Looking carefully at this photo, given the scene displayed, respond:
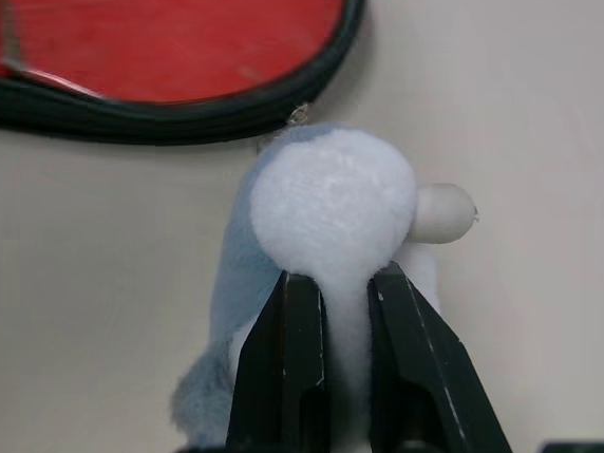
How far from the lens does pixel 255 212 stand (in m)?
0.088

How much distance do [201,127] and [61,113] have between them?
0.179 ft

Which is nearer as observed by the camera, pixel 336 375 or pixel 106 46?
pixel 336 375

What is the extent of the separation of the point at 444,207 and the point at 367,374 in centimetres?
4.2

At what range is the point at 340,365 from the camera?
0.075 meters

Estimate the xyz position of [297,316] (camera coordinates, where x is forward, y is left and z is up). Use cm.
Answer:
(7.0, 0.1, -1.5)

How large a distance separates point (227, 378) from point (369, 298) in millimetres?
39

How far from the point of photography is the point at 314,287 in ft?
0.249

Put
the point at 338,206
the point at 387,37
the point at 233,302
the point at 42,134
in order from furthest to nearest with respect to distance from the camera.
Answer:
the point at 387,37
the point at 42,134
the point at 233,302
the point at 338,206

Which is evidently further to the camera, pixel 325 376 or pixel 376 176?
pixel 376 176

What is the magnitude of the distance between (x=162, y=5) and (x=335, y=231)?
15.2 centimetres

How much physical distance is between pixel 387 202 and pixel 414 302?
0.022 metres

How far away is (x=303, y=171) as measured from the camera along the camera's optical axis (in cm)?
8.6

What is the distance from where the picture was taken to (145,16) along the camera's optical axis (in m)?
0.173

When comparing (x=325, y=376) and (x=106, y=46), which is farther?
(x=106, y=46)

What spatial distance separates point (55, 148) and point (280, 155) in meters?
0.116

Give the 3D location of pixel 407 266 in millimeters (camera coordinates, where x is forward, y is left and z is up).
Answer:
(96, -24, -9)

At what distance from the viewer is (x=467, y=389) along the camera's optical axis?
6.3cm

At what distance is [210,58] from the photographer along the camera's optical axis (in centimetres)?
17.9

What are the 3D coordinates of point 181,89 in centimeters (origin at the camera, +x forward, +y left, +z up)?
(17.2, 5.1, 5.8)

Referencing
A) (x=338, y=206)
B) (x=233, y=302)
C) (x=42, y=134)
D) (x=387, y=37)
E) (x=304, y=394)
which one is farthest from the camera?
(x=387, y=37)

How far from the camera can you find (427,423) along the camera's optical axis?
0.062 metres

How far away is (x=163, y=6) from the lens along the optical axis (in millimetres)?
176
